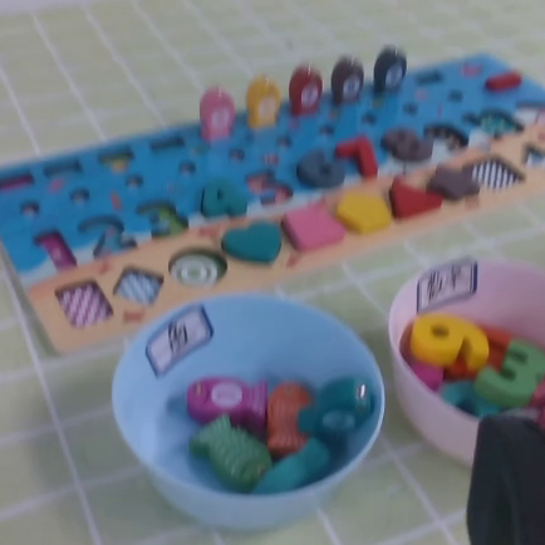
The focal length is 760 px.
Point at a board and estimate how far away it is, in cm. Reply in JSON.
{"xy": [108, 241], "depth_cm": 46.5}
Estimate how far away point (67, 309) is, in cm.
42.3
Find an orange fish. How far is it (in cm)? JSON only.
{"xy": [290, 398], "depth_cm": 37.0}
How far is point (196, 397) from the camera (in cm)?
37.0
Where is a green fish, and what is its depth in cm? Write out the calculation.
Position in the image: (240, 458)
Endpoints: (215, 470), (250, 434)
Span in the image = √((250 - 215)² + (470 - 434)²) = 50 px
Real span ≈ 2.4 cm
Depth = focal length × real span / span in the image = 760 × 2.4 / 50 = 36.5 cm
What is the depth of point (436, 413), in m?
0.342
